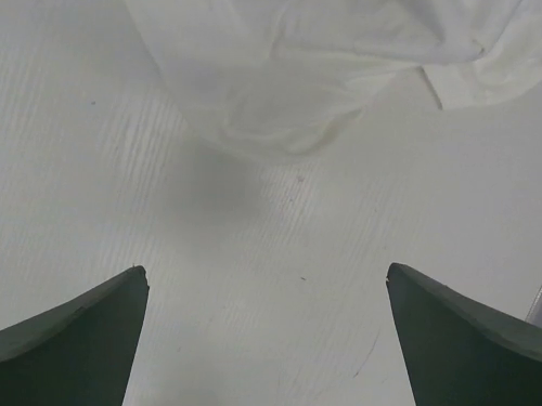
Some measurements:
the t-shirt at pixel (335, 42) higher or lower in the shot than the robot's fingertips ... Higher.
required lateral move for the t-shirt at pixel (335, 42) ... Right.
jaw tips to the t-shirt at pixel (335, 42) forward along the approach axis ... 23.1 cm.
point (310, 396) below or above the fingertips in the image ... Below.
